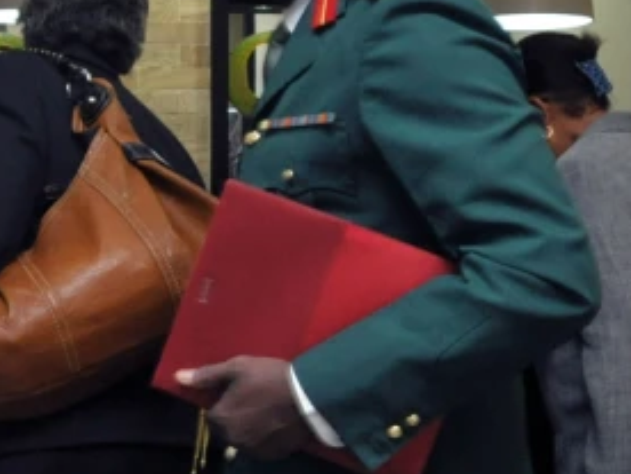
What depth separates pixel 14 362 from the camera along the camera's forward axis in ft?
5.09

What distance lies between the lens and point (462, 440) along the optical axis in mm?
1296

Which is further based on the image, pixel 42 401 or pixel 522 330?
pixel 42 401

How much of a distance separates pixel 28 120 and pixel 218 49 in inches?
150

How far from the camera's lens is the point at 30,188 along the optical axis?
5.31ft

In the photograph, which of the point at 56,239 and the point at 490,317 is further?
the point at 56,239

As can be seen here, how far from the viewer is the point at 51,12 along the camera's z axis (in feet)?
5.89

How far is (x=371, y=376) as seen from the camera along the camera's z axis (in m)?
1.16

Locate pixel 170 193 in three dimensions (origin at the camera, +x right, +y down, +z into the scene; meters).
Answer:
(-0.17, -0.05, 1.69)

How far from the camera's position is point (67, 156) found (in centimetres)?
167

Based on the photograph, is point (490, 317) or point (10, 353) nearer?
point (490, 317)

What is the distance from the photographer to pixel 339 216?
130 centimetres

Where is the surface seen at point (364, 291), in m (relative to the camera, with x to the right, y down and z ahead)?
(0.04, 0.05, 1.20)

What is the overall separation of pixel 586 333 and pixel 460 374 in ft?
3.66

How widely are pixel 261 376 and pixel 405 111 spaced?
0.83ft

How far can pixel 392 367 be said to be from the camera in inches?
45.8

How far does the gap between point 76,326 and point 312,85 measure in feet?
1.46

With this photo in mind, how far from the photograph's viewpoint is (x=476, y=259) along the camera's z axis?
1165 millimetres

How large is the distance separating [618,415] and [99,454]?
3.06ft

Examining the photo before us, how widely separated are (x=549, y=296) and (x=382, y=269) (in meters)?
0.13

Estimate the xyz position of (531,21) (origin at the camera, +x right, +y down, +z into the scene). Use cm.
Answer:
(60, -60, 407)
